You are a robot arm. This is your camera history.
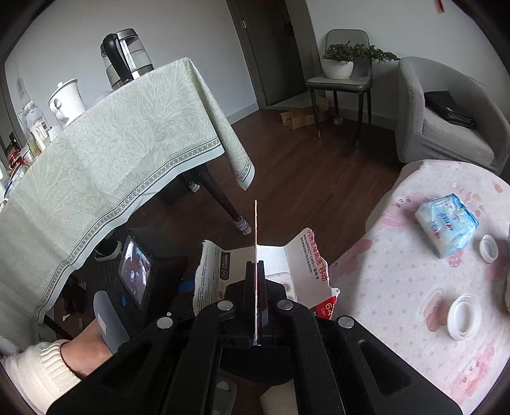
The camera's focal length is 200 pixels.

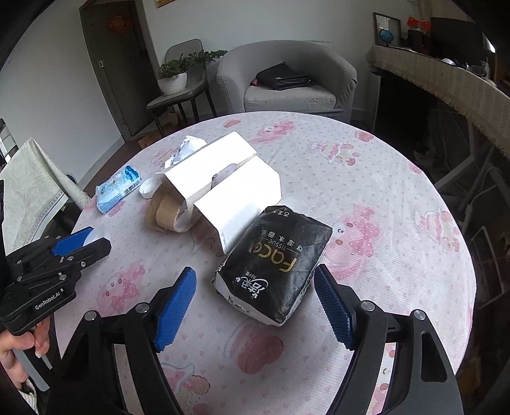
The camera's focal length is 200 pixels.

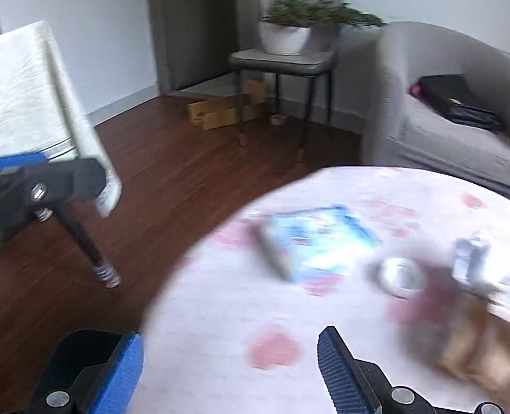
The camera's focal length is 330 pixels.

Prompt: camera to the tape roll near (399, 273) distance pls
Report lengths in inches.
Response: about 8.8 in

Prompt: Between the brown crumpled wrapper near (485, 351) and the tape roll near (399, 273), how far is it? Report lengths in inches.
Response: about 3.7 in

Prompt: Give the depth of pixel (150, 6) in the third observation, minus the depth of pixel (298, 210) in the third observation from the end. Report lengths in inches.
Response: 39.5 in

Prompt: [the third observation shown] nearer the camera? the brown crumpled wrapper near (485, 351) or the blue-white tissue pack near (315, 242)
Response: the brown crumpled wrapper

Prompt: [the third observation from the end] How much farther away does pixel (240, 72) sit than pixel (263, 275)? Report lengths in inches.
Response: about 62.6 in

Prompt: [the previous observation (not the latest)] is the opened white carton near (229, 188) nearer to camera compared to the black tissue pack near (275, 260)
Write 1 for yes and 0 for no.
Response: 0

